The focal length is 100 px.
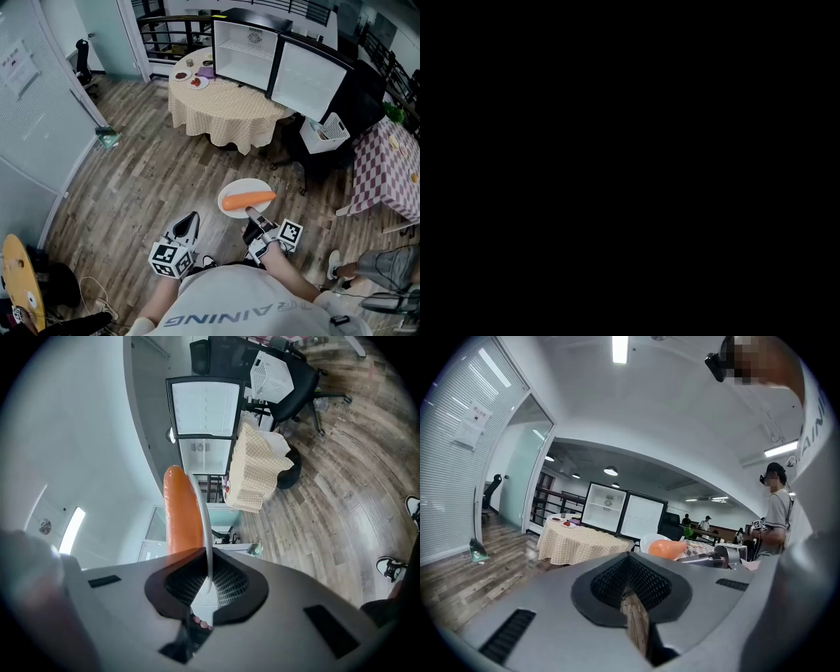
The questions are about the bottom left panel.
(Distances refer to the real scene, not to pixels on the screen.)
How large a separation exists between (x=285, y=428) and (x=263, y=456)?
0.908m

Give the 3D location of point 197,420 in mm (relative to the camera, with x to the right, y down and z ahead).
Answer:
(-84, -505, 508)

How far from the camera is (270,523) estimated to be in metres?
1.341

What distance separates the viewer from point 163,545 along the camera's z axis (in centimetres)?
175.7

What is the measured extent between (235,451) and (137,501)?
2784 millimetres

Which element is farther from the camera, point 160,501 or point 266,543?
point 160,501

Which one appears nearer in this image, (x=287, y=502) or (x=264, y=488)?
(x=264, y=488)

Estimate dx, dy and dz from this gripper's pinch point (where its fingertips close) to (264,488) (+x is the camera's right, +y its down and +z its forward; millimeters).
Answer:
(365, -138, 501)

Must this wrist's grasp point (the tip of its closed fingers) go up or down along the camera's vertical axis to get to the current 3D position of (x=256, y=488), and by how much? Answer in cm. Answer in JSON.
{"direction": "up", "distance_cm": 13.8}

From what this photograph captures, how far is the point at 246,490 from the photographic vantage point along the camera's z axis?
2.208 feet

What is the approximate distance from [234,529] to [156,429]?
13.990 ft

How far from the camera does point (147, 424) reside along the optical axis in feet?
7.402

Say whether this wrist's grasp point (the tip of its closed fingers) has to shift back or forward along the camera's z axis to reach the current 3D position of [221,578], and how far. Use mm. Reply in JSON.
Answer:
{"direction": "back", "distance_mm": 21}

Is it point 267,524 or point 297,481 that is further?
point 267,524

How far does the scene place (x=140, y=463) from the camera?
156.5 cm

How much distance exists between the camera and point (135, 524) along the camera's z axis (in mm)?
1977

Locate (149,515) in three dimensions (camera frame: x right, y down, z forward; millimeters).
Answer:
(-1476, 341, 2149)

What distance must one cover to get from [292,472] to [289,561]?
99.3cm

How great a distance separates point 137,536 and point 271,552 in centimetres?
253.6

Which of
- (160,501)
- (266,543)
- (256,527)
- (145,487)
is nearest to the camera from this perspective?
(266,543)

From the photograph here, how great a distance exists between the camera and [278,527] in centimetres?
113.4

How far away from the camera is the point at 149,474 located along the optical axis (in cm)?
177.9

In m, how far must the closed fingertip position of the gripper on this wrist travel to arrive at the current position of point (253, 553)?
1.996

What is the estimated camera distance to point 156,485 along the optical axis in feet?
6.645

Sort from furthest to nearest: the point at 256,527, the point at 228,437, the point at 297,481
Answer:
the point at 256,527 → the point at 297,481 → the point at 228,437

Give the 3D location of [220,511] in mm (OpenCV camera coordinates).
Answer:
(246, 250, 2398)

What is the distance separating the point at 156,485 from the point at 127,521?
1.173 m
